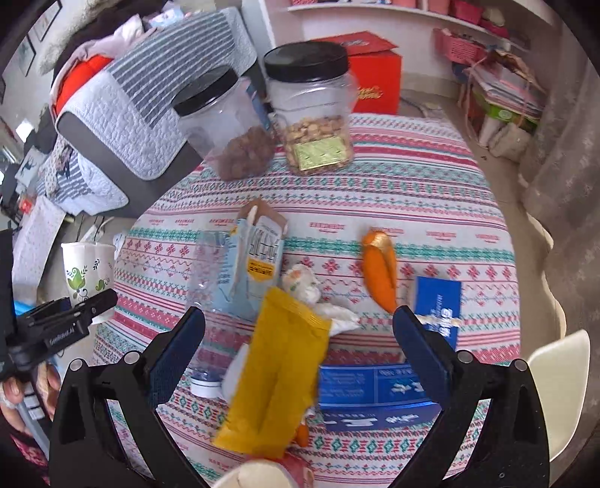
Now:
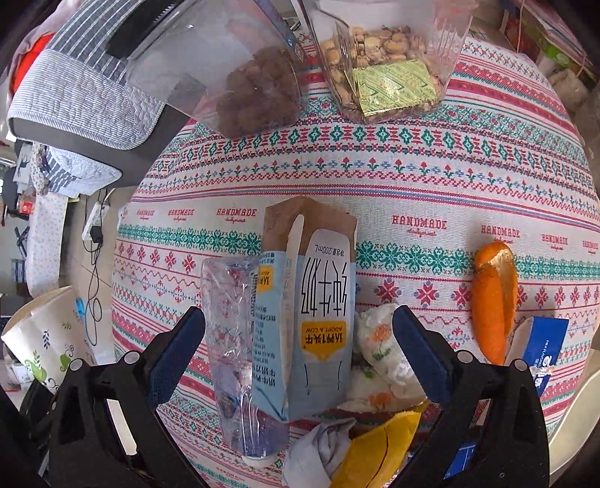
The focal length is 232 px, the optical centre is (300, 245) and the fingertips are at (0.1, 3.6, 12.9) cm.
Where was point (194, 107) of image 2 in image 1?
[203, 159]
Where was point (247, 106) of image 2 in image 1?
[238, 162]
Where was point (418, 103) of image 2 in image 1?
[334, 162]
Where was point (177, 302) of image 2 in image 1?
[169, 276]
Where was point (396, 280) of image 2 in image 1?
[311, 257]
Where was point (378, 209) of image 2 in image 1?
[302, 219]
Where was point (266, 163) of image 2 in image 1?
[244, 196]
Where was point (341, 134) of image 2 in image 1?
[287, 181]
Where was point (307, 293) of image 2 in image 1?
[254, 245]
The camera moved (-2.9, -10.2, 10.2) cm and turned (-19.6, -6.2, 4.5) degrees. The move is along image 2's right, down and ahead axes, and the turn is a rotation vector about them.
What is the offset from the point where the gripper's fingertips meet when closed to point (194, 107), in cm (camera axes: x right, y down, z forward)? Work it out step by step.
In image 1: (203, 159)
Lens distortion: too large to triangulate
Depth ≈ 14.7 cm
Right of the camera ≈ -8.4 cm
Down from the camera ≈ -11.0 cm
From the fingertips = (right, down, depth) − fingertips = (-8.4, -11.0, 14.7) − (0.1, 3.6, 12.9) = (-8.5, -14.6, 1.8) cm
Is that point where the fingertips would close? no
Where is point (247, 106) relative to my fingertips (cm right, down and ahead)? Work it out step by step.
In image 1: (238, 162)
Lens distortion: too large to triangulate
Depth ≈ 15.7 cm
Right of the camera ≈ -4.2 cm
Down from the camera ≈ -11.0 cm
From the fingertips = (right, down, depth) − fingertips = (-4.2, -11.0, 15.7) − (0.1, 3.6, 12.9) = (-4.3, -14.6, 2.8) cm
Is that point where the fingertips would close? no
